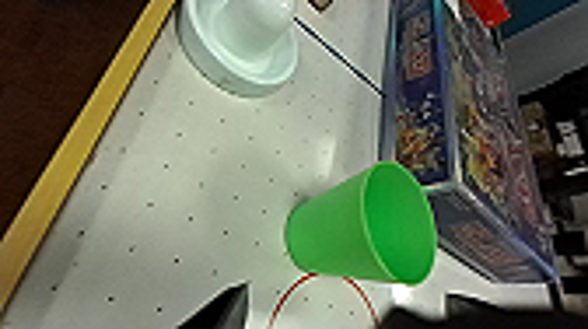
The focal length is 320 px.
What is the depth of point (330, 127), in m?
0.32
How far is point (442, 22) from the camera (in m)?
0.39
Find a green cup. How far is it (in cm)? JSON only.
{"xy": [362, 232], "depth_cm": 17.3}
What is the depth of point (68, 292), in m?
0.15
